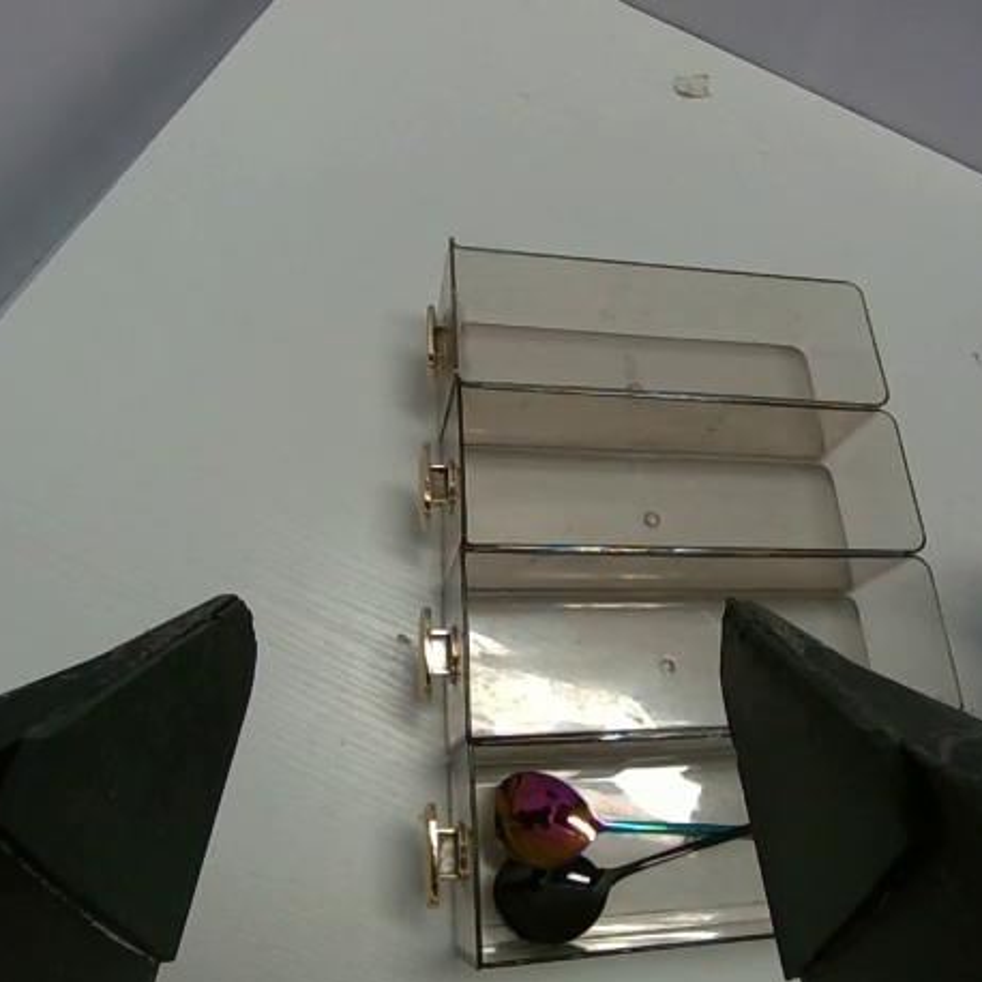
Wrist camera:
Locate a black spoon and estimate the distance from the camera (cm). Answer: (541, 901), 34 centimetres
